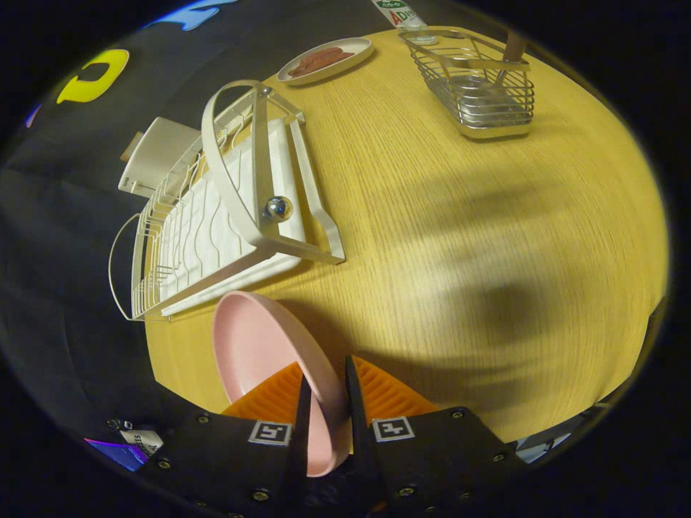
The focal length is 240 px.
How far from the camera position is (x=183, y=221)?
0.36 metres

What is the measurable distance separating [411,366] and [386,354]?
0.02 meters

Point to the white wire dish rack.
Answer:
(219, 216)

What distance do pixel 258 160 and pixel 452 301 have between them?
0.531 ft

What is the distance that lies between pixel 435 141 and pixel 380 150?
0.05m

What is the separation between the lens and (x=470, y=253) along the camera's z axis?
5.68 inches

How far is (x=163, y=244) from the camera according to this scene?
37.7cm

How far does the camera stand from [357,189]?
0.20 meters

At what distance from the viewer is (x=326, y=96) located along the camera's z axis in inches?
9.89

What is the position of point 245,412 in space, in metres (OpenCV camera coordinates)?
(-0.041, 0.075, 0.073)

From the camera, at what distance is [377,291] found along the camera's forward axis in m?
0.17

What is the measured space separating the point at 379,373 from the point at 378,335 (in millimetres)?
50

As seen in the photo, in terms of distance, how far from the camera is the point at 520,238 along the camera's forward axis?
127mm

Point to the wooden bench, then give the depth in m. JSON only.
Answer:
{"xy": [471, 237], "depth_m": 0.146}

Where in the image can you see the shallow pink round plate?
[263, 345]

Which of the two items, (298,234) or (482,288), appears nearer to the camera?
(482,288)

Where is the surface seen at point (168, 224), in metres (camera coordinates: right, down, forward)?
(-0.370, -0.089, 0.391)

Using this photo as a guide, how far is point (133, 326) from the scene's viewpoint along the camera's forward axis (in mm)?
630

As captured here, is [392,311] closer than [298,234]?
Yes

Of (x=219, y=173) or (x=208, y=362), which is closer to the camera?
(x=219, y=173)
